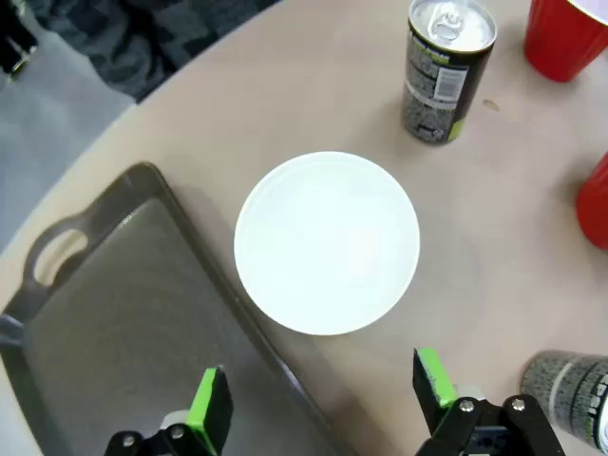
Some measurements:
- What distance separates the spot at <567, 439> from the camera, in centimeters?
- 18.2 cm
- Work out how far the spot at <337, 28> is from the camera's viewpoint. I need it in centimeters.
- 29.6 cm
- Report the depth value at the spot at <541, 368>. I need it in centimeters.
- 18.4 cm
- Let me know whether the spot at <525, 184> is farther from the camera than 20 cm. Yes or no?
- yes
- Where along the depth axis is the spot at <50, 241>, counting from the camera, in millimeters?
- 274 mm
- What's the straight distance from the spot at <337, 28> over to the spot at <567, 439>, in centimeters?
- 42.7 cm
